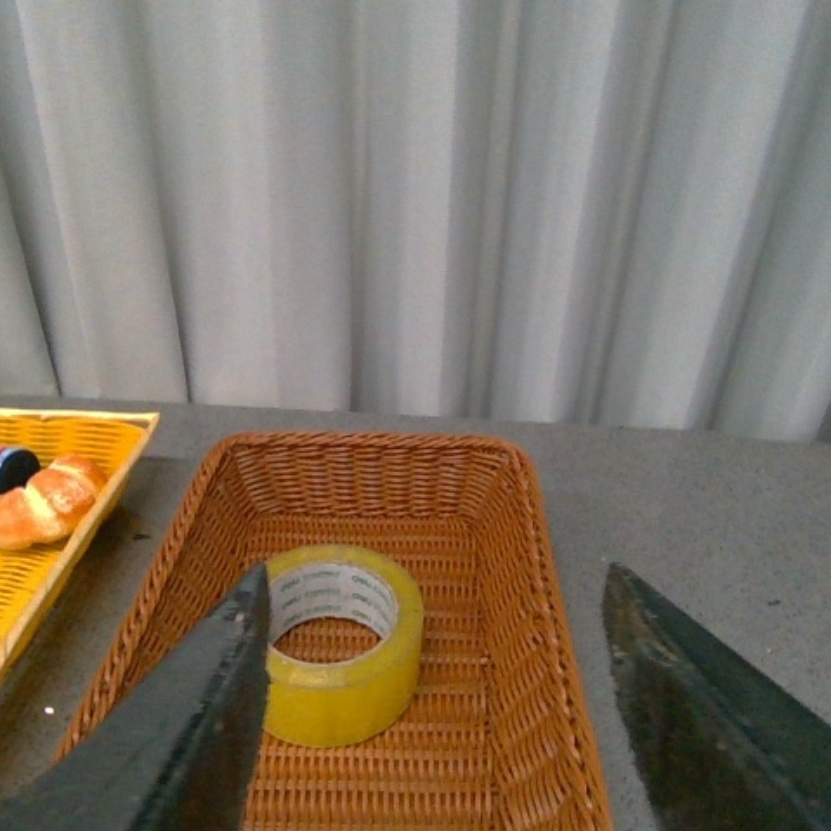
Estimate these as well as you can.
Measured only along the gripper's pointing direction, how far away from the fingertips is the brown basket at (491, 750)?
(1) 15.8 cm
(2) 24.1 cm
1
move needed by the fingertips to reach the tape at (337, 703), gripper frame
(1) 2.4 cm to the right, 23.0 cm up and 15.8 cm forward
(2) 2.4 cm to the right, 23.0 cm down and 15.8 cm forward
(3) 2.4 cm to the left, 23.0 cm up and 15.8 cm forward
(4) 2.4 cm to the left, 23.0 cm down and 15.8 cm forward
4
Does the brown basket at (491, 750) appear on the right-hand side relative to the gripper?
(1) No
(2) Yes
2
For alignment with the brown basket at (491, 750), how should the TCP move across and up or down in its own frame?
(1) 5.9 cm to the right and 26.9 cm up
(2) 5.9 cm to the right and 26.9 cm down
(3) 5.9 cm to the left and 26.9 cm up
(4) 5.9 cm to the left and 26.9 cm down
2
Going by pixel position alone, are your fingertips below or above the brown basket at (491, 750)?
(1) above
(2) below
1
